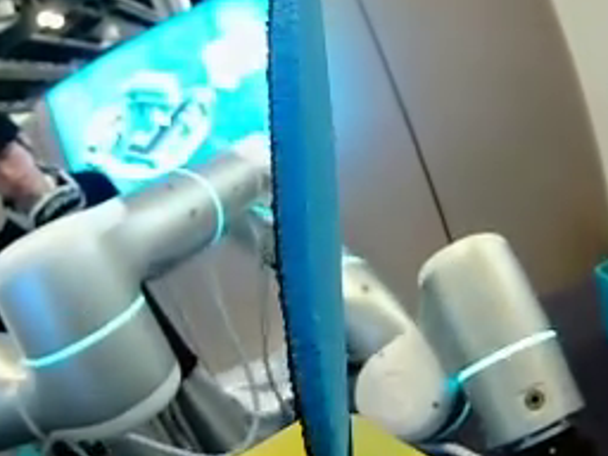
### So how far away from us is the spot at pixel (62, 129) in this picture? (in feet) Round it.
6

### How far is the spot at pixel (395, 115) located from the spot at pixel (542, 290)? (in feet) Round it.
3

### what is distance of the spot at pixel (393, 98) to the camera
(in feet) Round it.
6

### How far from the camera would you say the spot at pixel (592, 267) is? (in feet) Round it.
6

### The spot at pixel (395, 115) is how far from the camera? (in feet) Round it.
6

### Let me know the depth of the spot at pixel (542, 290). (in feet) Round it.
6

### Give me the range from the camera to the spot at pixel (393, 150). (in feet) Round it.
7

